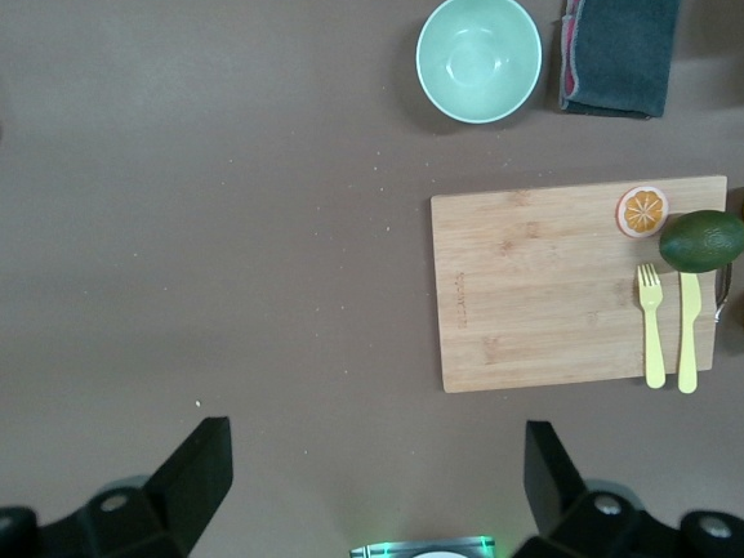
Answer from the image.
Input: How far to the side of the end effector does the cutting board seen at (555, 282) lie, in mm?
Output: Right by 173mm.
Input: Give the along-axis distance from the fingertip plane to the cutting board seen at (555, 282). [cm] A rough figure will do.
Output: About 40cm.
